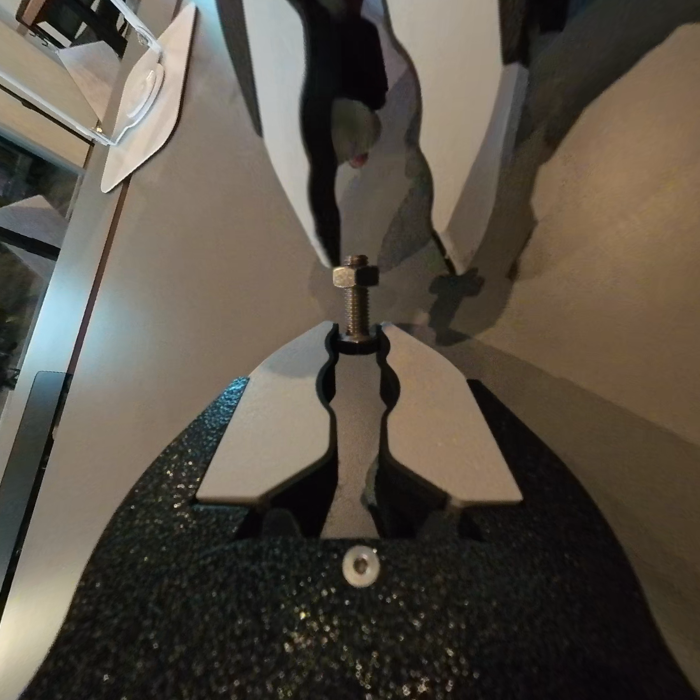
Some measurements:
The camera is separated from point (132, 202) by 0.356 m.
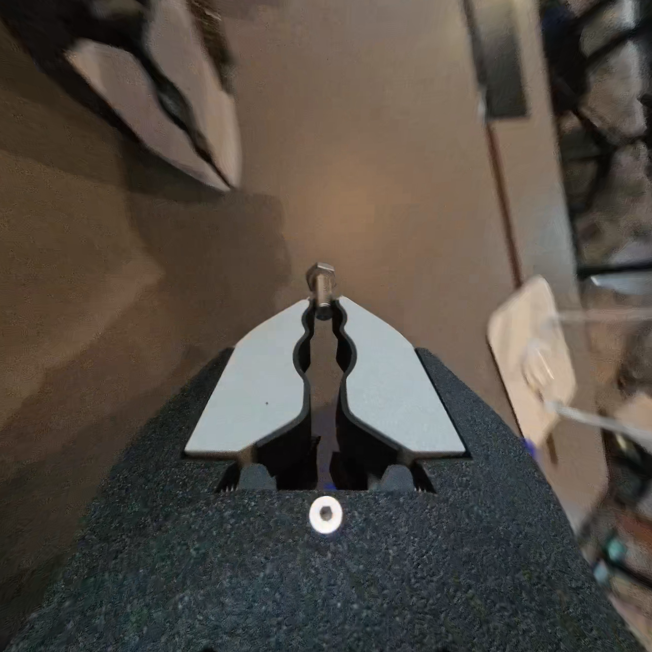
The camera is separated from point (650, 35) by 2.258 m.
